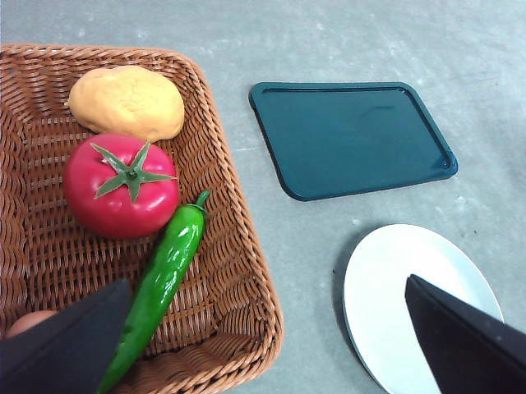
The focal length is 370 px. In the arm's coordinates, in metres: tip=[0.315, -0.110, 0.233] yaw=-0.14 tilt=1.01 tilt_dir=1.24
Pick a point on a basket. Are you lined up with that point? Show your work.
Basket: at (218, 336)
Going straight down, the gripper lands at: (204, 373)
Error right in the picture ≈ 0.015 m
Error up in the picture ≈ 0.036 m
Picture right, in the arm's axes = (cos(yaw), sin(yaw)) = (cos(-0.14), sin(-0.14)) = (0.990, -0.140)
Picture up, in the arm's axes = (-sin(yaw), cos(yaw)) = (0.140, 0.990)
Move = error right × picture right + error up × picture up = 0.015 × (0.990, -0.140) + 0.036 × (0.140, 0.990) = (0.020, 0.034) m
New position = tip + move = (0.315, -0.110) + (0.020, 0.034) = (0.335, -0.076) m
Length of the move = √(0.020² + 0.034²) = 0.039 m
Lined up (within 0.02 m)? 0.039 ≥ 0.02, so no
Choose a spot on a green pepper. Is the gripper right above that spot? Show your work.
Green pepper: at (170, 258)
Going straight down, the gripper lands at: (204, 373)
Error right in the picture ≈ -0.032 m
Error up in the picture ≈ 0.083 m
Picture right, in the arm's axes = (cos(yaw), sin(yaw)) = (cos(-0.14), sin(-0.14)) = (0.990, -0.140)
Picture up, in the arm's axes = (-sin(yaw), cos(yaw)) = (0.140, 0.990)
Move = error right × picture right + error up × picture up = -0.032 × (0.990, -0.140) + 0.083 × (0.140, 0.990) = (-0.020, 0.087) m
New position = tip + move = (0.315, -0.110) + (-0.020, 0.087) = (0.295, -0.023) m
Length of the move = √((-0.020)² + 0.087²) = 0.089 m
Lined up (within 0.02 m)? 0.089 ≥ 0.02, so no
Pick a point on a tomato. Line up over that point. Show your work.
Tomato: at (101, 185)
Going straight down, the gripper lands at: (204, 373)
Error right in the picture ≈ -0.088 m
Error up in the picture ≈ 0.115 m
Picture right, in the arm's axes = (cos(yaw), sin(yaw)) = (cos(-0.14), sin(-0.14)) = (0.990, -0.140)
Picture up, in the arm's axes = (-sin(yaw), cos(yaw)) = (0.140, 0.990)
Move = error right × picture right + error up × picture up = -0.088 × (0.990, -0.140) + 0.115 × (0.140, 0.990) = (-0.071, 0.126) m
New position = tip + move = (0.315, -0.110) + (-0.071, 0.126) = (0.244, 0.016) m
Length of the move = √((-0.071)² + 0.126²) = 0.145 m
Lined up before the move (within 0.02 m)? 0.145 ≥ 0.02, so no
